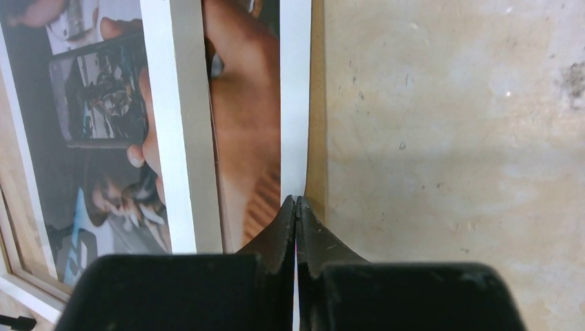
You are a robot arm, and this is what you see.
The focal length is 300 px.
How far is point x=187, y=247 from me, looking through this camera (meters)? -> About 0.185 m
Which is nearer to the camera, would you say: point x=19, y=25 or point x=246, y=158? -> Point x=246, y=158
Depth of point x=79, y=118 from the viewer (meters)? -> About 0.232 m
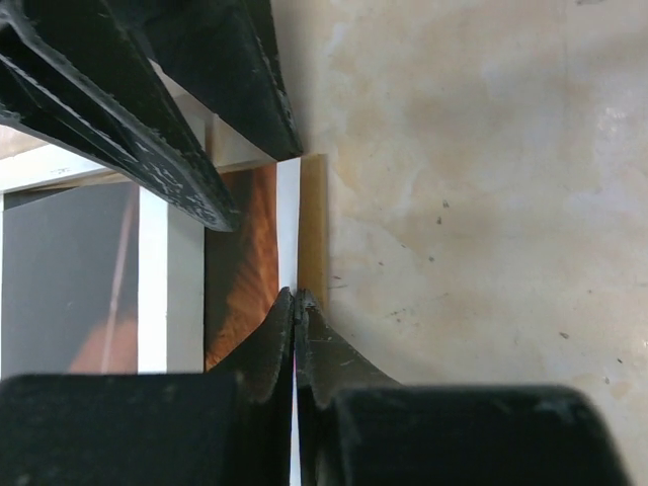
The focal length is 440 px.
How far is point x=489, y=252 from me, looking through this camera (meters)? -> About 0.136 m
Which is nearer to the camera, would you say: point x=85, y=137 or point x=82, y=217? -> Point x=85, y=137
Depth of point x=600, y=213 from the viewer (meters)? -> About 0.121 m
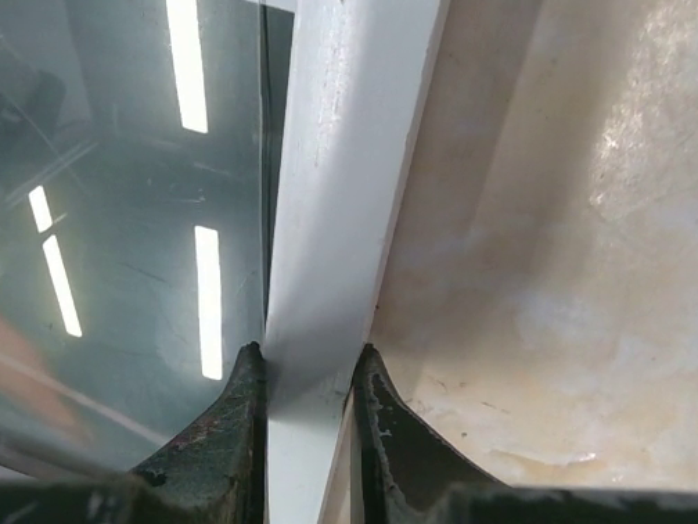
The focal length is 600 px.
How far is point x=114, y=132 from me, looking through this camera (meters)? -> About 0.133 m
Which is nearer to the camera, would you say: point x=50, y=356 or point x=249, y=241? -> Point x=249, y=241
Depth of point x=409, y=397 from the viewer (meters)? -> About 0.160 m
